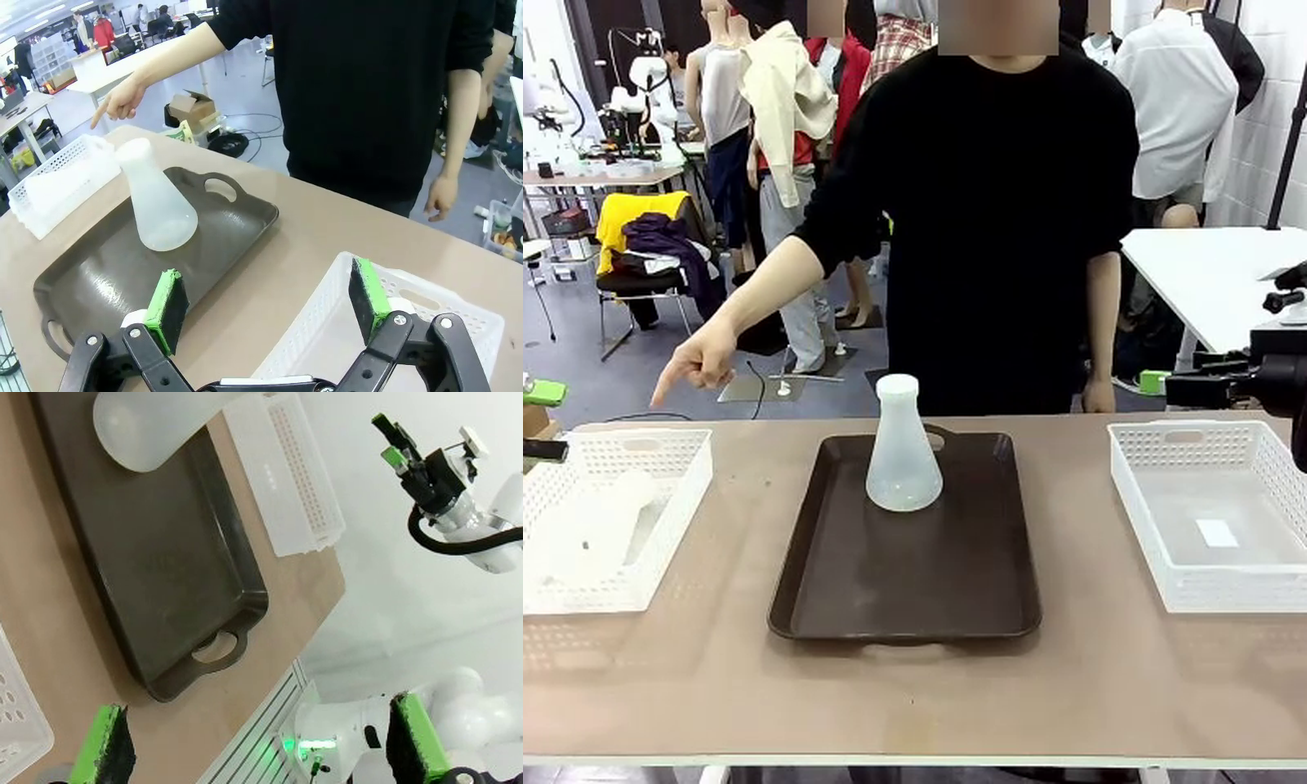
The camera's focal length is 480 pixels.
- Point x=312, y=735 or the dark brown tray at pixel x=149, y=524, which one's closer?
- The dark brown tray at pixel x=149, y=524.
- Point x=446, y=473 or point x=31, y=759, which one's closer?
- Point x=31, y=759.
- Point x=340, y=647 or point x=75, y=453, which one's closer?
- Point x=75, y=453.
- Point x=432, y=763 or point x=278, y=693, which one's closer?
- Point x=432, y=763.
